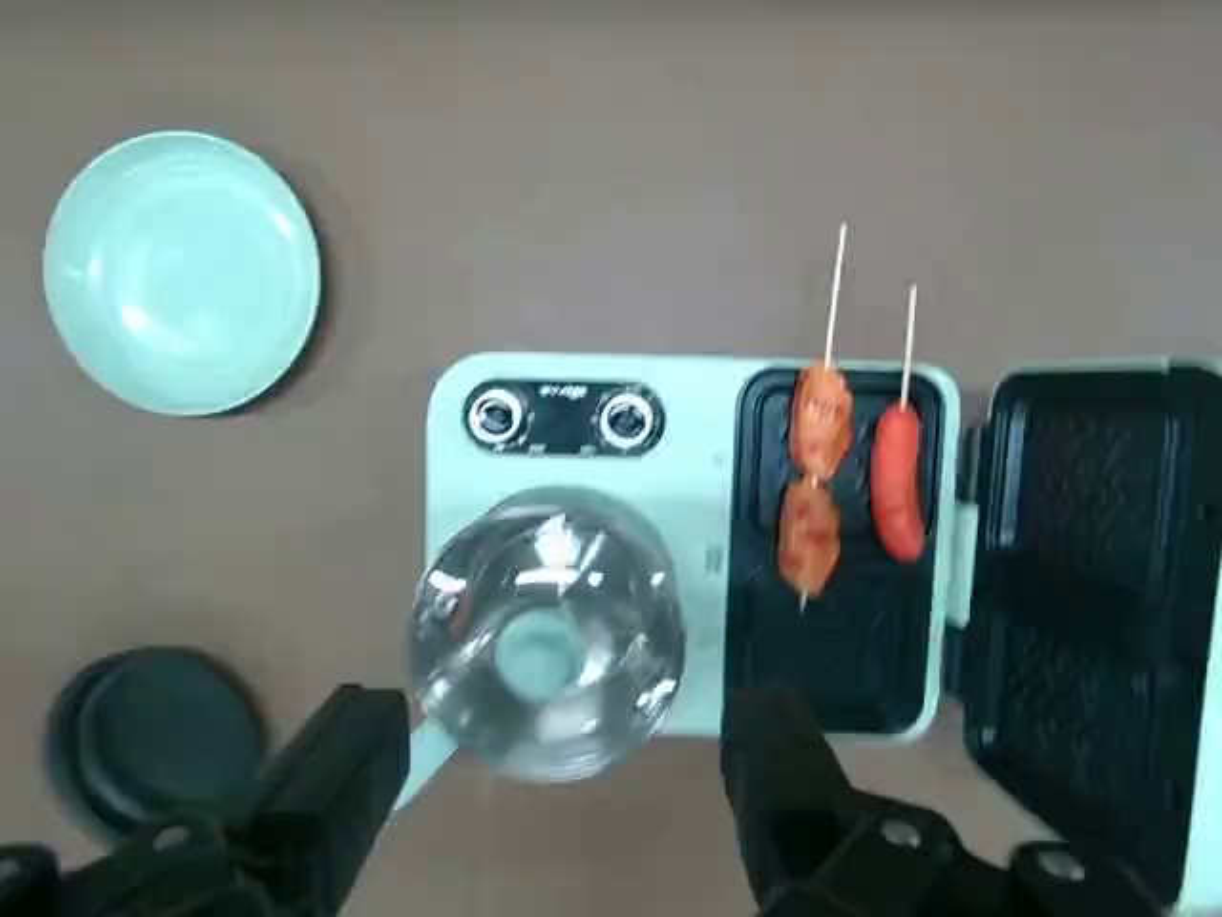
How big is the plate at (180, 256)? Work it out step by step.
Physical span ≈ 20.1 cm
Edge pixels: (182, 132), (182, 415)
Span in the image = 415 - 132 = 283 px
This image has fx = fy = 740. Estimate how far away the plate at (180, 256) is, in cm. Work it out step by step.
Distance from the camera = focal length * physical span / span in the image = 740 * 20.1 / 283 = 52.6 cm
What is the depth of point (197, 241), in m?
0.542
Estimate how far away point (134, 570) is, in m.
0.568
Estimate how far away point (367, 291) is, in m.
0.544
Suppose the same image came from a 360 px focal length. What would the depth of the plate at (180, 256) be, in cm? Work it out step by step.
Distance from the camera = focal length * physical span / span in the image = 360 * 20.1 / 283 = 25.6 cm
